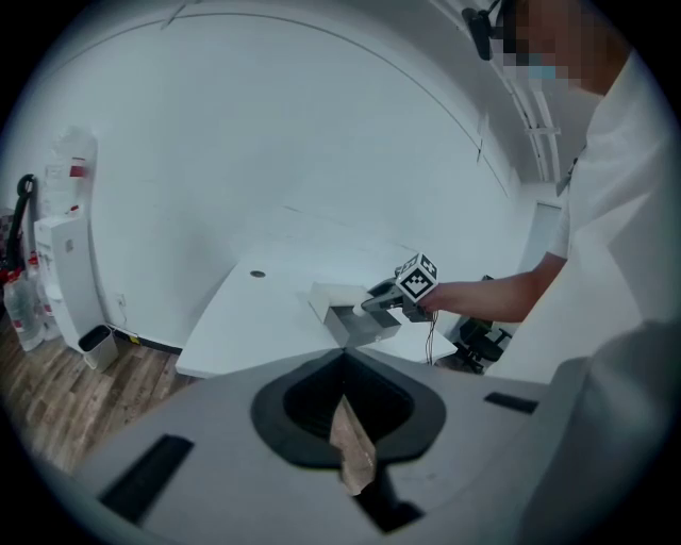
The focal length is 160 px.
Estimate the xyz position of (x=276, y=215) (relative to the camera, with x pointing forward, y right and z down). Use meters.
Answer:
(0.685, -0.299, -0.258)

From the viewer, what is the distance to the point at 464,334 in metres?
1.502

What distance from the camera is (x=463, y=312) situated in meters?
0.311

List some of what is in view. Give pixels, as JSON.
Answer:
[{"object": "box", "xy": [346, 316]}]

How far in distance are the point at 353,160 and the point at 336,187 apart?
0.169 metres

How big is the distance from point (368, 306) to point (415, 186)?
2.773 feet

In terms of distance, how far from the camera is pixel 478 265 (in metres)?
1.412

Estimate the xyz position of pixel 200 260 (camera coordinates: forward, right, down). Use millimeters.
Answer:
(621, -671, -54)

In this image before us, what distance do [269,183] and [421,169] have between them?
0.870 meters

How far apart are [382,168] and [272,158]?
0.550 meters

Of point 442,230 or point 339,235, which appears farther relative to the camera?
point 442,230

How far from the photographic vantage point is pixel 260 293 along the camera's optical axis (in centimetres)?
51.8

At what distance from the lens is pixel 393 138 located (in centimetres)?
71.1

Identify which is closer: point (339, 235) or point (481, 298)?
point (481, 298)

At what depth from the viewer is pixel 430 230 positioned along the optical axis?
3.305 feet

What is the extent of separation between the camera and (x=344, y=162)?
691mm

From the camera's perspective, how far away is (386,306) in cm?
38.0

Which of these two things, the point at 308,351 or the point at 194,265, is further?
the point at 194,265
